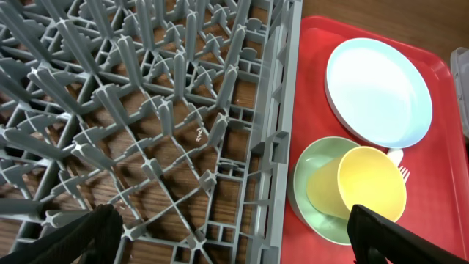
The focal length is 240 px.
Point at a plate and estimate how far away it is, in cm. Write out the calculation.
Position in the image: (377, 92)
Endpoints: (330, 57), (427, 130)
Size in pixels = √((427 − 330)² + (130 − 57)²) = 121 px
Physical size ≈ 18.1 cm
Depth = focal length × physical size / size in pixels = 240 × 18.1 / 121 = 35.9 cm
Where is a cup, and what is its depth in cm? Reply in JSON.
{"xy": [367, 182], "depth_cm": 26.6}
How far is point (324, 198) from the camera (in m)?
0.256
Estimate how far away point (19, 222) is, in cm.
22.9
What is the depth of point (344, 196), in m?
0.218
